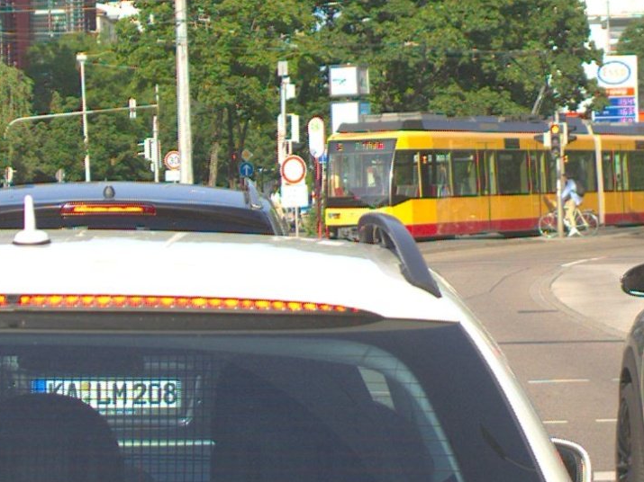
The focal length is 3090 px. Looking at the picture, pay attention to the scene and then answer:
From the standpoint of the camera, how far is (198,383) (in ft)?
11.6

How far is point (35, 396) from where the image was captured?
3.61m

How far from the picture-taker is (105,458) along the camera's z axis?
358 centimetres

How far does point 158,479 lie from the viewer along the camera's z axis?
3403 mm

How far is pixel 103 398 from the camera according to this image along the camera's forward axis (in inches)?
144

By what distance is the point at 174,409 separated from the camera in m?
3.69

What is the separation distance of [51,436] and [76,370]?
0.31ft

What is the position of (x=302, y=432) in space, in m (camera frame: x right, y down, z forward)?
(-0.02, 0.22, 3.56)

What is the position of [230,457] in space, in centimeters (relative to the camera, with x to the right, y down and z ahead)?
(-11, 25, 357)

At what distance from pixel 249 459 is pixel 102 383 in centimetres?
20

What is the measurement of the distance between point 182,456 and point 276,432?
131 millimetres

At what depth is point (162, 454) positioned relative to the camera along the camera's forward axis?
3.41 meters

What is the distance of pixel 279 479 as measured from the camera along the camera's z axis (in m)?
3.53

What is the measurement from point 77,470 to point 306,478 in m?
0.29

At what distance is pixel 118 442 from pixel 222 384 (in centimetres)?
26

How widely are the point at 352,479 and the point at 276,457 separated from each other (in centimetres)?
11

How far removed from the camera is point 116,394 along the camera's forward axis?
3.45 m

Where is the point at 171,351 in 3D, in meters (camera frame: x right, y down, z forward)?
(-0.18, 0.13, 3.75)
